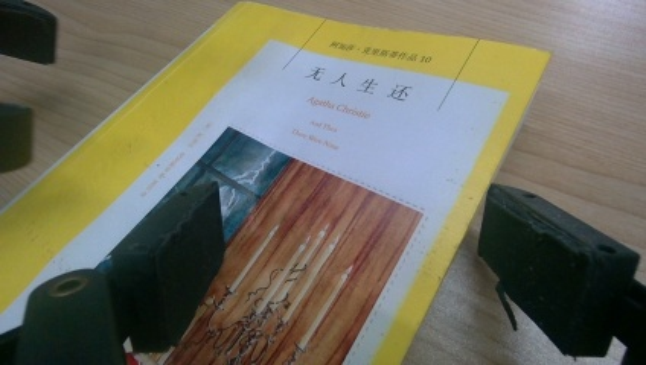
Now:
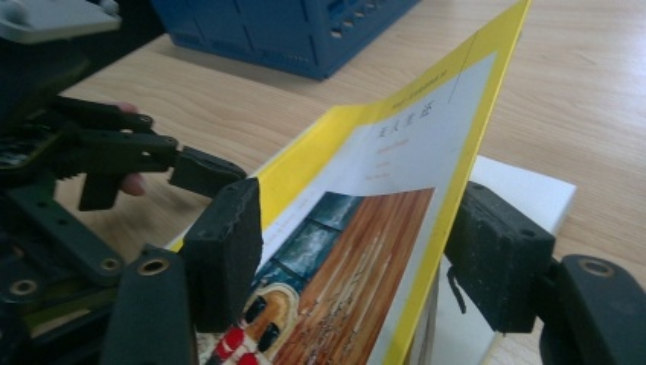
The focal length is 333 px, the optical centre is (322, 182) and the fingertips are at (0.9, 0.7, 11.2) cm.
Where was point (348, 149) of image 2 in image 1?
[259, 71]
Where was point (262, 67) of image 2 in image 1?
out of view
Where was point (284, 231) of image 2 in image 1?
[168, 177]
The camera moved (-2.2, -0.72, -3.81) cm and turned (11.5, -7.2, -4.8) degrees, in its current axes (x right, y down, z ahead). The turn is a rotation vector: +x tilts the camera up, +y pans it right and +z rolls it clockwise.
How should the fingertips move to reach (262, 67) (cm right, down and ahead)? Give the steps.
Match in image 1: out of view, so can't triangulate
Estimated depth ≈ 32.6 cm
Right of the camera = (x - centre x) · depth / focal length = (262 - 322) · 32.6 / 333 = -5.9 cm
Down from the camera = (y - centre y) · depth / focal length = (67 - 182) · 32.6 / 333 = -11.3 cm
Offset = (right, down, depth) - fingertips = (-5.9, -11.3, 32.6) - (0.9, 0.7, 11.2) = (-6.8, -12.0, 21.4) cm
Would the fingertips close on that exact spot? no
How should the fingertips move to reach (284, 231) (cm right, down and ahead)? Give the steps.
Match in image 1: (168, 177)
Lens distortion: small
With the camera's turn undone = (168, 177) rotated by (-11.5, 7.2, 4.8) degrees = (213, 232)
Shift in x = 213 - 284 = -71 px
Pixels from centre = 213 - 322 = -109 px
Depth = (focal length · move right - pixels from centre · move ahead) / shift = (333 · (-2.2) - (-109) · (-3.81)) / (-71) = (-732.6 - 415.29) / (-71) = -1147.89 / (-71) = 16.2 cm
Right of the camera = (x - centre x) · depth / focal length = (284 - 322) · 16.2 / 333 = -1.8 cm
Down from the camera = (y - centre y) · depth / focal length = (231 - 182) · 16.2 / 333 = 2.4 cm
Offset = (right, down, depth) - fingertips = (-1.8, 2.4, 16.2) - (0.9, 0.7, 11.2) = (-2.7, 1.7, 5.0) cm
Would the fingertips close on that exact spot? no
